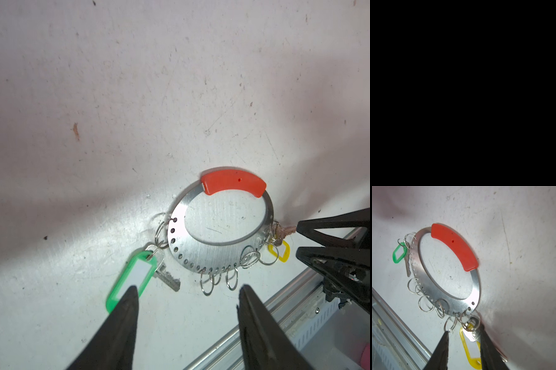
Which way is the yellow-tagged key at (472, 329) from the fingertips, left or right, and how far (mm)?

Right: 12mm

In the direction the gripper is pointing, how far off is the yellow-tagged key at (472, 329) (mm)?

18mm

